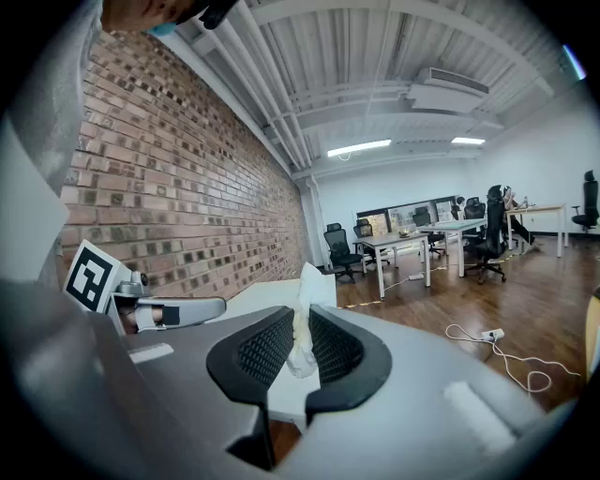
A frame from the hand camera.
i need the depth for the tissue at (302,343)
A. 0.10 metres B. 0.06 metres
Answer:
A.
Tell me the distance between point (310,310) and the tissue at (302,343).
A. 0.06 metres B. 0.03 metres
Answer:
B.
Is point (340,118) further away from the camera than point (310,310)?
A. No B. Yes
Answer:
B.
Camera distance of point (335,142)?
A. 1.77 metres B. 2.77 metres C. 1.13 metres D. 4.32 metres
Answer:
B.
Could you check which is nearer to the camera, point (247,329) or point (206,224)?
A. point (247,329) B. point (206,224)
Answer:
A.
What depth would a depth sensor at the camera report for point (377,129)?
A. 4.01 metres B. 6.91 metres C. 2.33 metres D. 1.35 metres
Answer:
C.
At what distance from the camera does point (266,128) appear?
A. 4.02 metres B. 2.75 metres C. 1.88 metres
Answer:
C.
Give an estimate of the distance between point (247,329) and point (266,128).
A. 2.58 metres B. 0.95 metres C. 1.57 metres D. 0.58 metres
Answer:
A.
